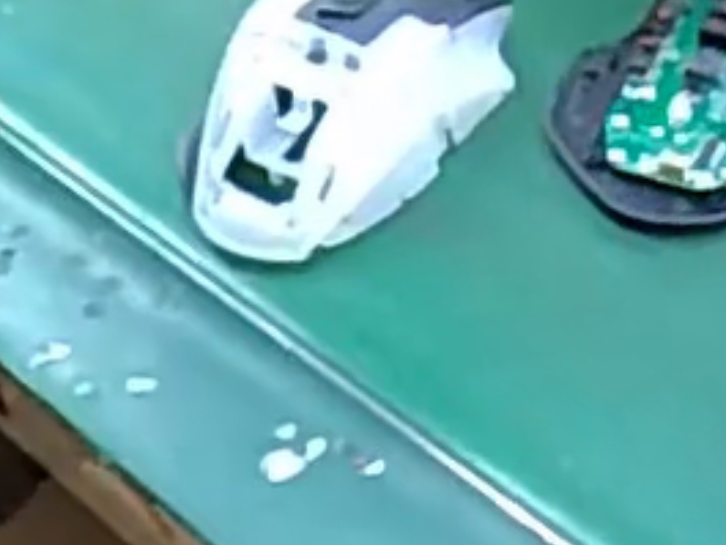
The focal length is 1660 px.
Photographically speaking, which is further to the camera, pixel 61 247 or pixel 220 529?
pixel 61 247

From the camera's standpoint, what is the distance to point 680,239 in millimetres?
442

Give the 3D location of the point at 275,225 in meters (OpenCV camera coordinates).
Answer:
(-0.023, -0.012, 0.446)

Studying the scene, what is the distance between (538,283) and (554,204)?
0.03 metres

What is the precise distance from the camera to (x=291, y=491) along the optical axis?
1.318 feet

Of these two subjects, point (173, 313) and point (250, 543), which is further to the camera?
point (173, 313)

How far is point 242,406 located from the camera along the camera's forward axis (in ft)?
1.37

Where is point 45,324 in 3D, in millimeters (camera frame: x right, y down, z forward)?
(-82, 13, 440)

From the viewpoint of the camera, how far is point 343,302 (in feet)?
1.44

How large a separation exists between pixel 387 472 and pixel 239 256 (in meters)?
0.08

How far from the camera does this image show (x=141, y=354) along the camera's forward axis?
43.3 centimetres

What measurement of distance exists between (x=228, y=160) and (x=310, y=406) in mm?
80

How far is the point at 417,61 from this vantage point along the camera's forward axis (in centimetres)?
45.8

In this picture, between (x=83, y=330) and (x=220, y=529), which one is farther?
(x=83, y=330)

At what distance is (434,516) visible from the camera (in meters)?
0.40

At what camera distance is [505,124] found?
0.47m

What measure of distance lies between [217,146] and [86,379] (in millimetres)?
74

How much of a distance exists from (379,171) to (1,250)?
10.4cm

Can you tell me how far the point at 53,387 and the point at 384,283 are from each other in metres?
0.09

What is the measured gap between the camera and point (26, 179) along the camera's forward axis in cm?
47.7

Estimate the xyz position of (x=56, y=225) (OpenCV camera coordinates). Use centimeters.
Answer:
(-8.4, -1.3, 46.4)
